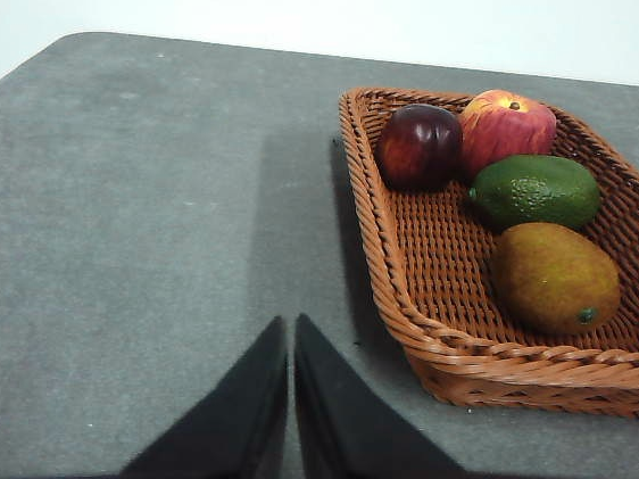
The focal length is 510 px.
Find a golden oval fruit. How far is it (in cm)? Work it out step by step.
Pixel: (555, 278)
Opposite edges: (555, 224), (555, 333)
Size in pixels = 333 - 224 = 109 px
Actual size ≈ 5.9 cm
Depth = focal length * actual size / size in pixels = 510 * 5.9 / 109 = 27.6 cm
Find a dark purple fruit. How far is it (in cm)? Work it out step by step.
Pixel: (420, 145)
Opposite edges: (418, 104), (418, 190)
Size in pixels = 190 - 104 = 86 px
Actual size ≈ 6.4 cm
Depth = focal length * actual size / size in pixels = 510 * 6.4 / 86 = 38.0 cm
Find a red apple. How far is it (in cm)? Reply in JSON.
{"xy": [507, 130], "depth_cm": 36.6}
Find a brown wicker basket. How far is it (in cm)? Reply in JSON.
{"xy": [397, 275], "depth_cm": 22.6}
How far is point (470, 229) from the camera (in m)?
0.358
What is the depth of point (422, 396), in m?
0.248
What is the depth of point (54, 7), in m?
0.663
